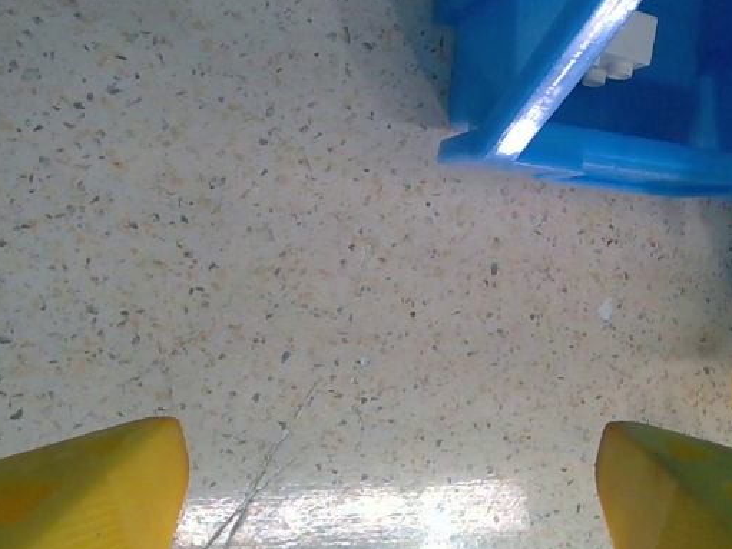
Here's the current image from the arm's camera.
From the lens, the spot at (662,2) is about 24.7 cm away.
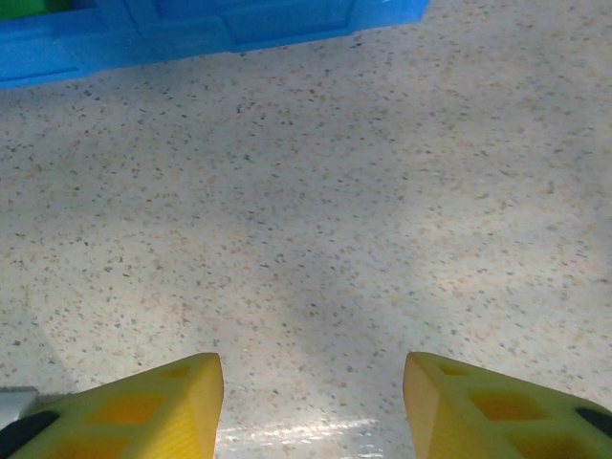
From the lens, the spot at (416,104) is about 23.7 cm away.
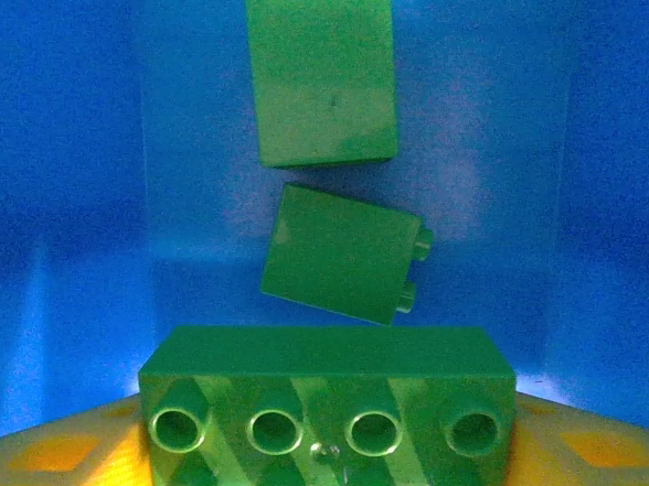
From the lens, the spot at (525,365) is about 13.5 cm away.
